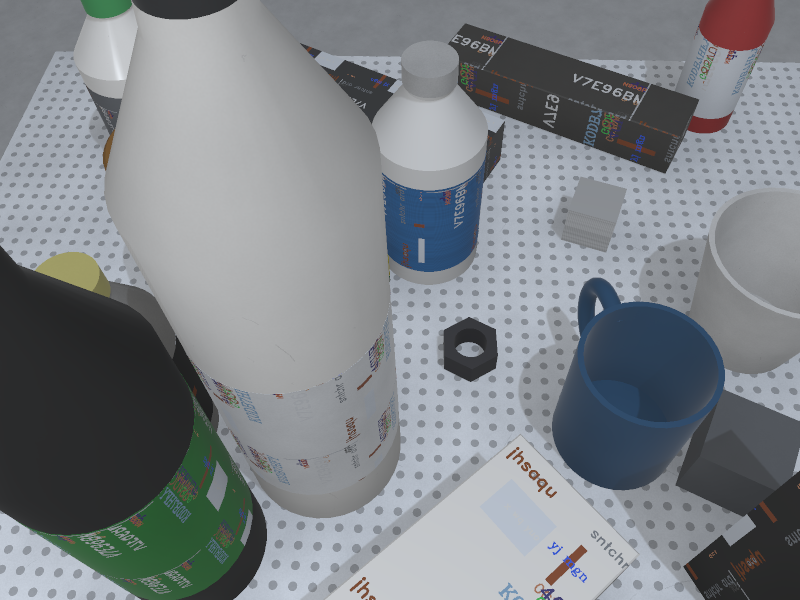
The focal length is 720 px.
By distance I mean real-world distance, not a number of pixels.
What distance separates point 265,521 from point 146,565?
113 millimetres

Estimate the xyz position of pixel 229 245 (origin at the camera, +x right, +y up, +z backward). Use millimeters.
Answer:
(-48, 15, -202)

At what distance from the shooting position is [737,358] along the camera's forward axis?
0.427m

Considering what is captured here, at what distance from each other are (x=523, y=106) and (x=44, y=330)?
43.4 cm

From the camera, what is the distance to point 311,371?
0.862 ft

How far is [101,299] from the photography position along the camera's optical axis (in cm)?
23.5

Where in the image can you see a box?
(573, 97)

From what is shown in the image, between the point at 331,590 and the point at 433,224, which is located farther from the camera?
the point at 433,224

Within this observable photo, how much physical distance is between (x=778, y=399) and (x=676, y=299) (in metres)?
0.086

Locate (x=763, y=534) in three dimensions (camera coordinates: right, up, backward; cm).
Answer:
(15.1, -9.7, -29.9)

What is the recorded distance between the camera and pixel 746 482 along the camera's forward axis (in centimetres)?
36.5

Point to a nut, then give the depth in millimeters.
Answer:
(473,335), 452 millimeters

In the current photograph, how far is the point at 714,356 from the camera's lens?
1.159 ft

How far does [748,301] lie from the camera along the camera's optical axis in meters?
0.376

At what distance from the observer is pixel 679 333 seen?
37.4cm

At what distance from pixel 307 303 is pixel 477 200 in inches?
9.19

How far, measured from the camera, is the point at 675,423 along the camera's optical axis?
334mm

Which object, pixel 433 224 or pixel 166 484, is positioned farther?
pixel 433 224

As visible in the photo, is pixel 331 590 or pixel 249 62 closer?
pixel 249 62
